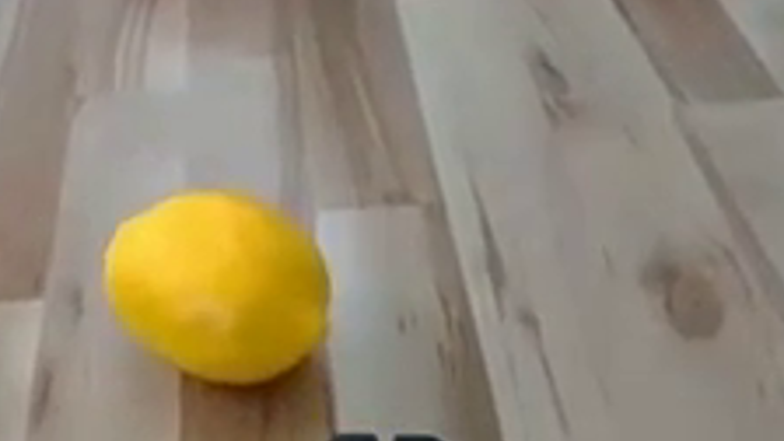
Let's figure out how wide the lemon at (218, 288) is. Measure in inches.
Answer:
2.5 inches
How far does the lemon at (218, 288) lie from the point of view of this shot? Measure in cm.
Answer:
30.1 centimetres
